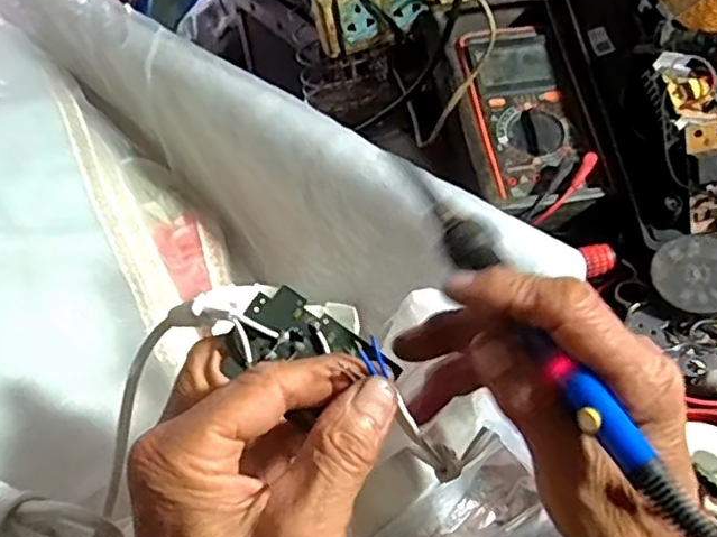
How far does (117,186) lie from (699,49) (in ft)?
1.362

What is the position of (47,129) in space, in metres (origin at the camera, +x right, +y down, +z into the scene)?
(-0.208, -0.091, 0.485)

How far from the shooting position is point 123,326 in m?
0.391

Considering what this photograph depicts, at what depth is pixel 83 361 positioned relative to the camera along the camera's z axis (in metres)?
0.359

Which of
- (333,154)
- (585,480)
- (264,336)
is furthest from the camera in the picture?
(333,154)

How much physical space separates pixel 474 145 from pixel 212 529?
0.386 metres

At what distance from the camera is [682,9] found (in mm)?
542

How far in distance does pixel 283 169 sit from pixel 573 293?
24.2 cm

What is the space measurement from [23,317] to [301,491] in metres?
0.218

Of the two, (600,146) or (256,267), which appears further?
(600,146)

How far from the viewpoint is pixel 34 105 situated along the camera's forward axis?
495mm

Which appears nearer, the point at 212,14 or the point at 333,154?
the point at 333,154

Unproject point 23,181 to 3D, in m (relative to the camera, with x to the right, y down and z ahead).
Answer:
(-0.209, -0.053, 0.451)

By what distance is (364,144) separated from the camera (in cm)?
42.2

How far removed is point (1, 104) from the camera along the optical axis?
487mm

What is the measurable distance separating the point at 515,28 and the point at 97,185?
1.171 feet

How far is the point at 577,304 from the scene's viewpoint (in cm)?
23.4

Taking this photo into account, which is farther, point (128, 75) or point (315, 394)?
point (128, 75)

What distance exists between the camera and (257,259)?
1.539ft

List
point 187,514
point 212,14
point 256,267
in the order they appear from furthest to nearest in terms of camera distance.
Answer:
point 212,14 > point 256,267 > point 187,514

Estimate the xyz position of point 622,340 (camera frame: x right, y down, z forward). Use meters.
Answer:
(0.092, 0.025, 0.237)

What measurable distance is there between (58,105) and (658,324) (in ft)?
1.417

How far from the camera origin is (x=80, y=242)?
42.7cm
